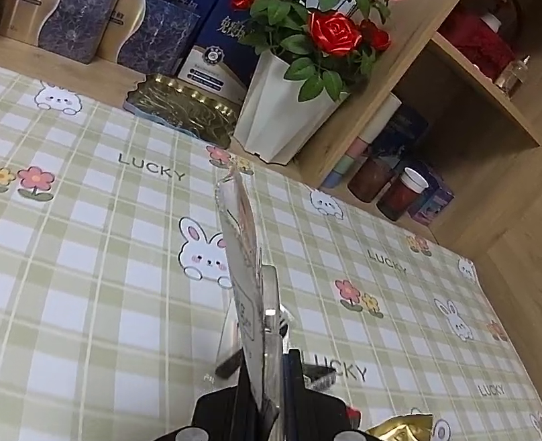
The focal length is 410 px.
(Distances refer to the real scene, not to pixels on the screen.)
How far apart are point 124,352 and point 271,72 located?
1.735ft

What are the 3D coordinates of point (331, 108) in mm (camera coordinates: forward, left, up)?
(718, -107, 202)

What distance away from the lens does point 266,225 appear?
55.7 centimetres

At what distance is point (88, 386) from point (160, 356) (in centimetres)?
7.1

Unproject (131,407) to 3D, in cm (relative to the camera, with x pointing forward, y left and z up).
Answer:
(26.9, 10.3, -13.6)

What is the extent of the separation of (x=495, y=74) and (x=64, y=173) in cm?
92.7

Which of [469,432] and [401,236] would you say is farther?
[401,236]

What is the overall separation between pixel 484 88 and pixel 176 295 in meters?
0.663

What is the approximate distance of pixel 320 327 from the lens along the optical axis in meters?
0.458

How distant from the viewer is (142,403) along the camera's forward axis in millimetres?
276

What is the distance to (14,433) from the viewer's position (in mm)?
204

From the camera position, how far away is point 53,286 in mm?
307

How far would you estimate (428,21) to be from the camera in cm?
60.1

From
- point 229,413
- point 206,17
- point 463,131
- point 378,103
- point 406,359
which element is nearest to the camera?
point 229,413

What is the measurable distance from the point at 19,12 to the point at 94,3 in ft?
0.522

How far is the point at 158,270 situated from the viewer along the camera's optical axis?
389 mm

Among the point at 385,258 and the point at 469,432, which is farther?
the point at 385,258

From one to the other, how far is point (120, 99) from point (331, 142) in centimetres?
39.0

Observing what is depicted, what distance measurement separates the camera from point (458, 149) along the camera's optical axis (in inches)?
39.91

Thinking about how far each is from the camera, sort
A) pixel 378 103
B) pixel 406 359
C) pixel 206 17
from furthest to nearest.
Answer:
pixel 206 17
pixel 378 103
pixel 406 359

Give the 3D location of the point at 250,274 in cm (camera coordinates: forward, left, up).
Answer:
(9.7, 0.5, -1.3)

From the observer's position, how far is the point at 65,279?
12.59 inches

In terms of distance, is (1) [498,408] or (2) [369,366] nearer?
(2) [369,366]
